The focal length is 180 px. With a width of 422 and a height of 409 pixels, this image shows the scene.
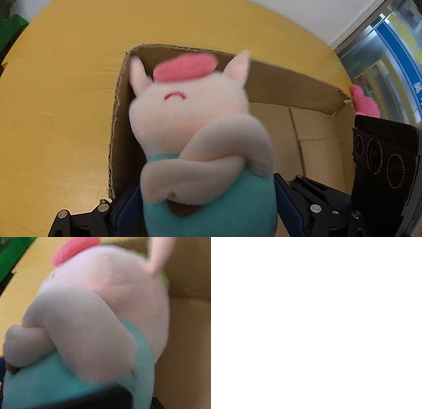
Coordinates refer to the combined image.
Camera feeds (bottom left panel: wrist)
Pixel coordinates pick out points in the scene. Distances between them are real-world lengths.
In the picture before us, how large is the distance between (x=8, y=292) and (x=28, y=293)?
5.03 inches

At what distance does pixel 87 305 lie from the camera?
0.083 metres

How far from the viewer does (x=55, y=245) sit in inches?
17.31

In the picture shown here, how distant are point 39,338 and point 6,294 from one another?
0.437m

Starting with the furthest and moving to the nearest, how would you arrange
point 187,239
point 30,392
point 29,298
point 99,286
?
point 29,298
point 187,239
point 99,286
point 30,392

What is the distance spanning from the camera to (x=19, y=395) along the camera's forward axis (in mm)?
79

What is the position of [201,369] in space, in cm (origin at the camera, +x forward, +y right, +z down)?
(13.3, 8.1, 3.5)

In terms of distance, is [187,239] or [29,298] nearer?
[187,239]

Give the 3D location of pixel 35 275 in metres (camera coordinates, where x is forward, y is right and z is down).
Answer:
(0.397, -0.158, -0.116)

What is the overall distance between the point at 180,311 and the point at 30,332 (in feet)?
0.460

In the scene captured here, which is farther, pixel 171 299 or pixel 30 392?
pixel 171 299

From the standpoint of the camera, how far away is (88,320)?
82 mm

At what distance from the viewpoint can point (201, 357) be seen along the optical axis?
0.452ft

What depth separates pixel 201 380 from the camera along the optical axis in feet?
0.421

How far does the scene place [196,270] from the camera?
0.148 meters

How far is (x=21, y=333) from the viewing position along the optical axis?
86mm

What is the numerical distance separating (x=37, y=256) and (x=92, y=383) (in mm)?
475

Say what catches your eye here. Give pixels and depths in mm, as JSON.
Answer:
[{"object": "pig", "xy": [98, 323], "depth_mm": 82}]
